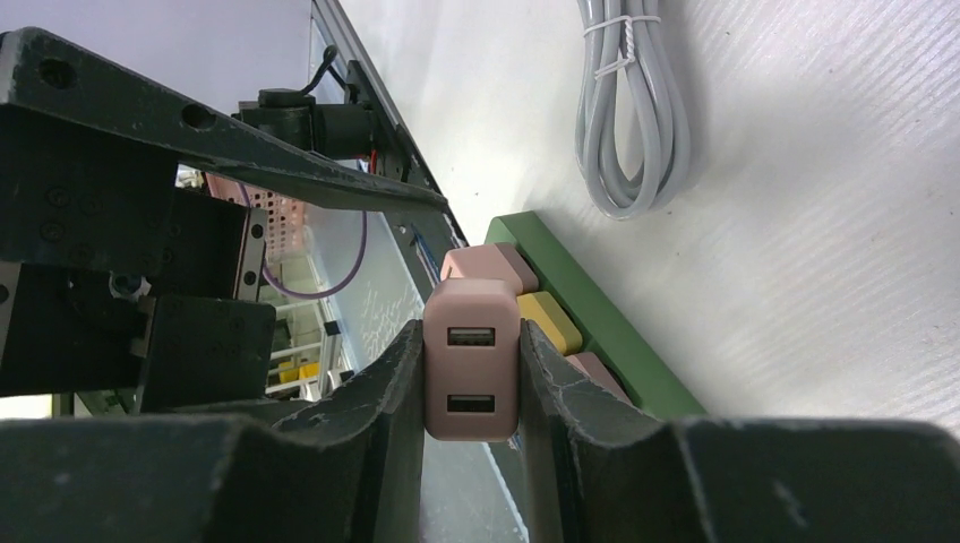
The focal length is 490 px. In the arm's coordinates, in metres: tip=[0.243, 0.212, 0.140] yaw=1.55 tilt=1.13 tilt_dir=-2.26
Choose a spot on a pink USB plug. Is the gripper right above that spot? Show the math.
Pink USB plug: pixel (472, 379)
Where the gripper would land: (733, 266)
Gap right in the picture ≈ 0.020 m (measured parallel to the ground, though from here the point appears left of the landing spot)
Gap up in the picture ≈ -0.006 m
Picture right, in the arm's axes = (cos(yaw), sin(yaw)) = (cos(1.55), sin(1.55)) = (0.021, 1.000)
Picture up, in the arm's axes = (-sin(yaw), cos(yaw)) = (-1.000, 0.021)
Move = gap right * picture right + gap up * picture up = 0.020 * (0.021, 1.000) + (-0.006) * (-1.000, 0.021) = (0.006, 0.020) m
New position = tip + move = (0.243, 0.212) + (0.006, 0.020) = (0.249, 0.232) m
Distance to move = sqrt(0.006^2 + 0.020^2) = 0.021 m
Lined up (within 0.02 m)? 0.021 >= 0.02, so no
